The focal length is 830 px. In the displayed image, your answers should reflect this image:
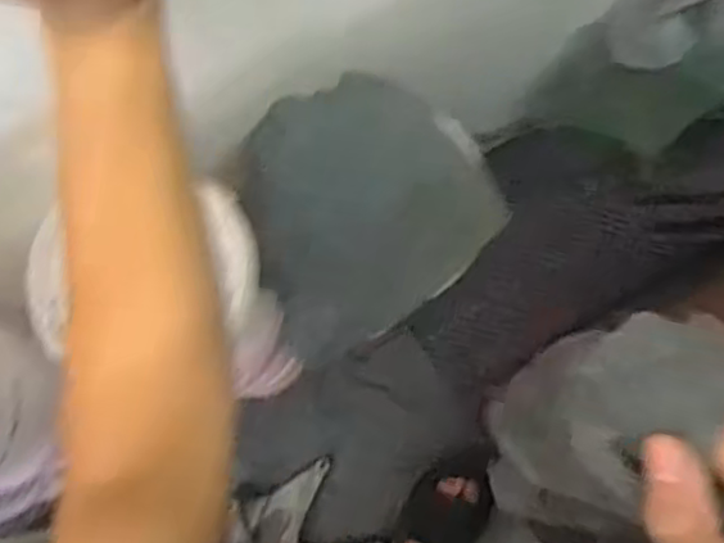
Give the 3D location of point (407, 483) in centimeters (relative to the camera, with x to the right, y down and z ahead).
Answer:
(7.2, 35.2, 139.6)

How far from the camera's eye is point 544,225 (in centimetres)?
128.7

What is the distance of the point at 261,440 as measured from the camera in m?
1.369

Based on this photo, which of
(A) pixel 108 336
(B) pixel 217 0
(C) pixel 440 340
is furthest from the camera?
(C) pixel 440 340

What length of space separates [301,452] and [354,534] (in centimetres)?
16.3

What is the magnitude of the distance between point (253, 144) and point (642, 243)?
0.792 metres

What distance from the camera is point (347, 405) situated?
1.394 meters

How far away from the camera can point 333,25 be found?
2.247 feet

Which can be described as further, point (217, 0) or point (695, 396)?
point (217, 0)

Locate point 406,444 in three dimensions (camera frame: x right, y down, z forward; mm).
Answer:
(70, 288, 1397)

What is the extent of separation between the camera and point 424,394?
1.393 metres

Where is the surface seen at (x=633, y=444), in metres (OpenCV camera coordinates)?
(0.098, 0.064, 0.323)

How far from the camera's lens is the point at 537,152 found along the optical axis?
1238 mm

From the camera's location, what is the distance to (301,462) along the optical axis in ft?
4.552

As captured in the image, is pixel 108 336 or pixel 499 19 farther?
pixel 499 19

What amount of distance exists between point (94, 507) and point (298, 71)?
0.418 meters

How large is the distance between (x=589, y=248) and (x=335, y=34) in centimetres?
70.4

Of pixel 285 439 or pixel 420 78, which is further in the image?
pixel 285 439

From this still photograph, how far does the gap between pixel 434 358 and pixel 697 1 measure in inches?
24.94

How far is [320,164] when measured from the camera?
61.2 cm

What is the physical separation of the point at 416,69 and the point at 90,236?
489mm

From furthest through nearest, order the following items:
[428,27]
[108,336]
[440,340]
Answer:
1. [440,340]
2. [428,27]
3. [108,336]

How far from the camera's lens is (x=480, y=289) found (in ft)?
4.409
